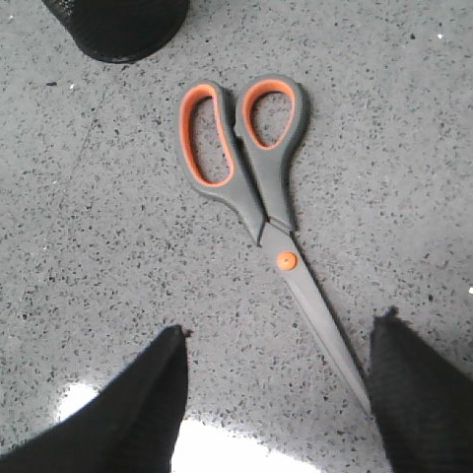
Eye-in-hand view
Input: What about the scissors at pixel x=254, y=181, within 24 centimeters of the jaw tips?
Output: Yes
